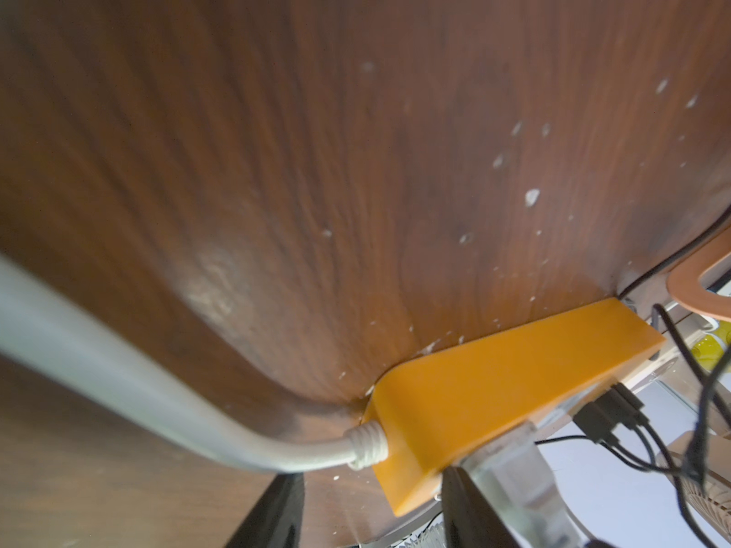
What's the difference between how far pixel column 464, row 309 is and how far pixel column 643, row 74 is from the camera?
28 mm
What's the difference between how far pixel column 501, row 371 is and how far pixel column 469, row 213 is from the camera?
38 mm
What's the difference between how far pixel column 558, row 505 is and how far pixel column 229, row 230 is from the camera?
40 mm
